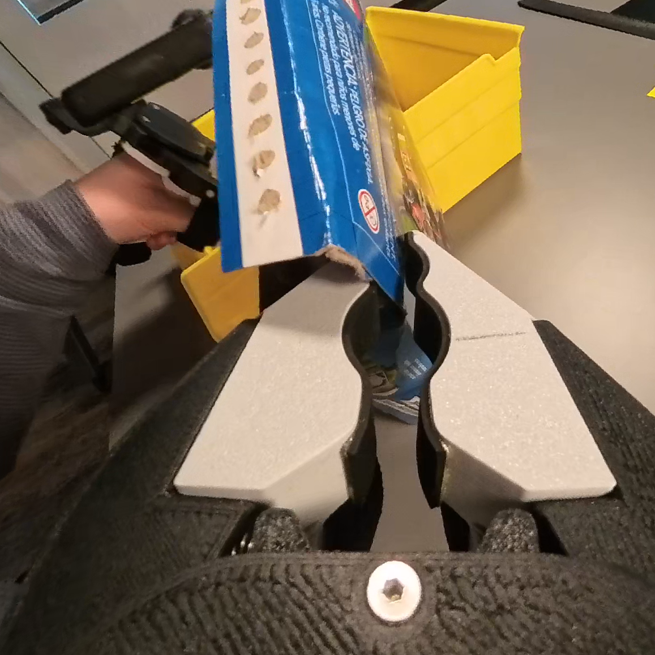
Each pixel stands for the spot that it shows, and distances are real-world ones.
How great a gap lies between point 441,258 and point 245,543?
7.6cm

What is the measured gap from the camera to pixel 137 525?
2.71 inches

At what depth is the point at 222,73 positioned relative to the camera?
11.7 centimetres

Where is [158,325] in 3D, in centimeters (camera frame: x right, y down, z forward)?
(-14.3, -0.8, 44.2)

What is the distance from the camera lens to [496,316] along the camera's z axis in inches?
3.64

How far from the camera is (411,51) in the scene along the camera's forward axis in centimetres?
39.1

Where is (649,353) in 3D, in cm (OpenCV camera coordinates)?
(17.4, 1.3, 22.2)

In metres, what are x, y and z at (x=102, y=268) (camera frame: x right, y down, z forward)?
(-0.151, -0.047, 0.347)

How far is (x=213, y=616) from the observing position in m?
0.055

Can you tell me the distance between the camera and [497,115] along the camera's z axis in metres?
0.312

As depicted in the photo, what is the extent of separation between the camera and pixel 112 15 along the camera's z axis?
2.267 m

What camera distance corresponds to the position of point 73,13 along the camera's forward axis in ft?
7.336

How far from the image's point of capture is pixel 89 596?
6.3 cm
